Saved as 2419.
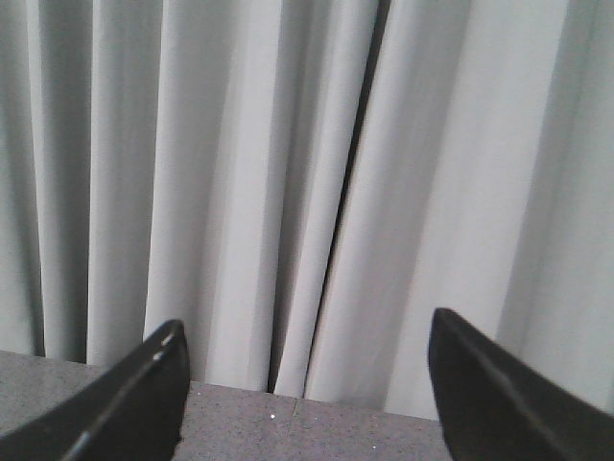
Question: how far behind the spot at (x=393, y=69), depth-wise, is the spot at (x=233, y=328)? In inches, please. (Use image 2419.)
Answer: 3.5 inches

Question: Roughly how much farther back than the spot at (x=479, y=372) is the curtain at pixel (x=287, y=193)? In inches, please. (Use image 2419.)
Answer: 22.3 inches

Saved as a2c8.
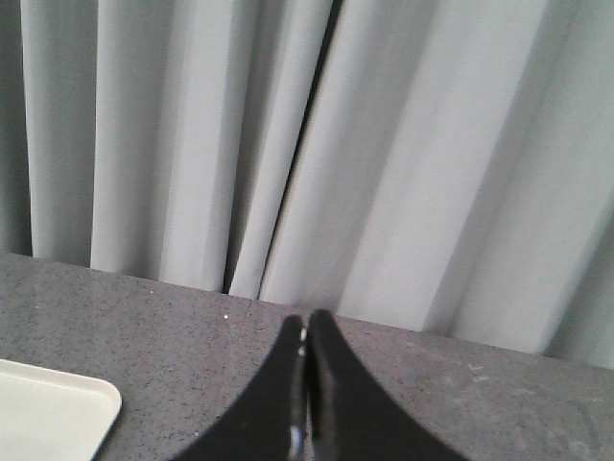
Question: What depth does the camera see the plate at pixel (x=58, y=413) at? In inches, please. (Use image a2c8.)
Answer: 17.3 inches

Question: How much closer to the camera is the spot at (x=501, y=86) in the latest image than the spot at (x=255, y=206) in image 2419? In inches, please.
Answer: 3.3 inches

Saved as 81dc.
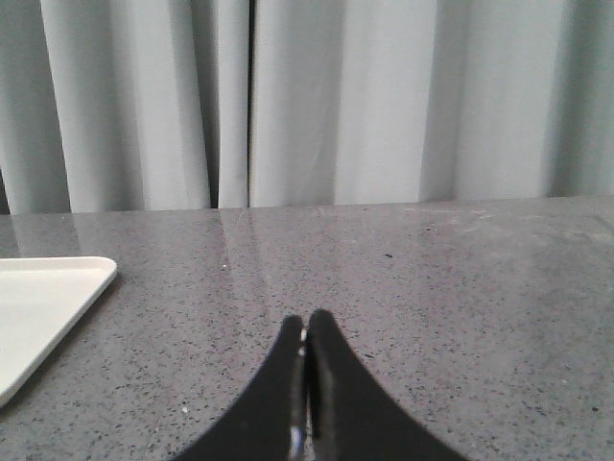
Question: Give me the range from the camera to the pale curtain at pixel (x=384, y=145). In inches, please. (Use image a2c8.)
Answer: 24.4 inches

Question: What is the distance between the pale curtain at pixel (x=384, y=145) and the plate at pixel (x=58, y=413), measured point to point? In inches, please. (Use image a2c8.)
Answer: 18.4 inches

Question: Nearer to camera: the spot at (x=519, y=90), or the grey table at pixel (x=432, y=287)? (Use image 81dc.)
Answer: the grey table at pixel (x=432, y=287)

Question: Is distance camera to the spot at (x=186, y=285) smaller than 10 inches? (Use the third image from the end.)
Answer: no

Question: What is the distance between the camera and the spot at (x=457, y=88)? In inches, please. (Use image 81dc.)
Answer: 25.8 inches

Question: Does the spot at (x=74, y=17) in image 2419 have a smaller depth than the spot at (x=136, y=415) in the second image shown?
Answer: no

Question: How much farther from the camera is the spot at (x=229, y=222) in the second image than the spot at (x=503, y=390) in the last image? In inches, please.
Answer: 14.5 inches

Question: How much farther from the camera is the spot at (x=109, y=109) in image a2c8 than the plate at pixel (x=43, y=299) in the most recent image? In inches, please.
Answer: 7.1 inches

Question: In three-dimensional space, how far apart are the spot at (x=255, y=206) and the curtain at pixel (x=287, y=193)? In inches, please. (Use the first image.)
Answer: 2.0 inches

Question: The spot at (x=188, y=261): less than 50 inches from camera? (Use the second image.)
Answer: yes

